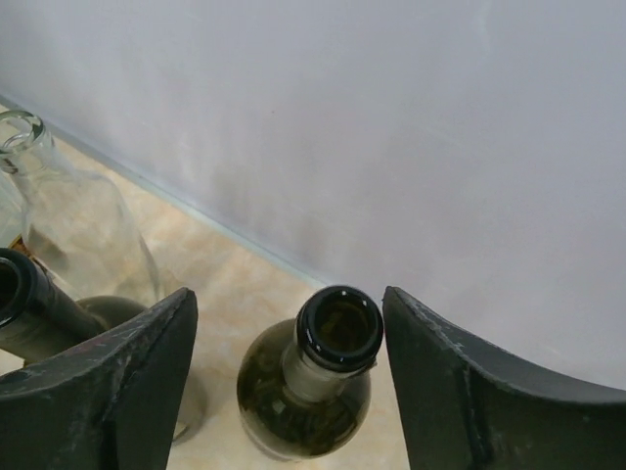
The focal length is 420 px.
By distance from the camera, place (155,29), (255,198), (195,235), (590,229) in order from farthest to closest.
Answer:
(195,235) → (255,198) → (155,29) → (590,229)

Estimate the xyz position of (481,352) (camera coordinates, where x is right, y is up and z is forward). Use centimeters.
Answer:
(3.6, -2.5, 9.1)

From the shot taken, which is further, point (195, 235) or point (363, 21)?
point (195, 235)

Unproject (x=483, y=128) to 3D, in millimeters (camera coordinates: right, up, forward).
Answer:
(95, 59, 237)

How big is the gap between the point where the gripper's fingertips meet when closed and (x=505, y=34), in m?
0.155

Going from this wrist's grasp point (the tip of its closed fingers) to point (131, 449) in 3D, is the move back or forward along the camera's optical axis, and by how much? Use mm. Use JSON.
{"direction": "back", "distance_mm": 61}

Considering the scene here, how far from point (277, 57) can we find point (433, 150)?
11.7 centimetres

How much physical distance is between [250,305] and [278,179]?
13.8 centimetres

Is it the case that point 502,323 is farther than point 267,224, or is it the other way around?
point 267,224

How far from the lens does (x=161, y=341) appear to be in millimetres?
106

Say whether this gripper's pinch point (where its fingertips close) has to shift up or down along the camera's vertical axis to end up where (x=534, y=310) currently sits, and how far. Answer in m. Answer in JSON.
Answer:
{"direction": "down", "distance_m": 0.038}

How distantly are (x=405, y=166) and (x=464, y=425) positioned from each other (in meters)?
0.230

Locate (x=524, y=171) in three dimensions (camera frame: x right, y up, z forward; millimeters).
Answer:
(121, 36, 245)

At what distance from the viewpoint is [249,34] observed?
27.1 cm

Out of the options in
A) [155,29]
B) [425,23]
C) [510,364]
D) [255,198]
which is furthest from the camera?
[255,198]

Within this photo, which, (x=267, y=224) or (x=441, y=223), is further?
(x=267, y=224)

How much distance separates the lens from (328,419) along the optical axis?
206 millimetres

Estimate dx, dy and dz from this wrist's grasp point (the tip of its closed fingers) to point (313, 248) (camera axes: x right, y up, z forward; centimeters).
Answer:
(0.8, 0.8, 28.6)

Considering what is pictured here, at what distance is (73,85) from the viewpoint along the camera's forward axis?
0.436 metres

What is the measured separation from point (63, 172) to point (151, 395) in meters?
0.172

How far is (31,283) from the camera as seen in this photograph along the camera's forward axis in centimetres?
13.0

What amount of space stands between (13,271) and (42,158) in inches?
3.75

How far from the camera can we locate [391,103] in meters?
0.257

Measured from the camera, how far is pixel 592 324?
313 millimetres

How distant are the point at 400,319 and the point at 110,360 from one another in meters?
0.080

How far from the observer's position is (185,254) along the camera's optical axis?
45.5 centimetres

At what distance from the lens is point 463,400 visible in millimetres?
80
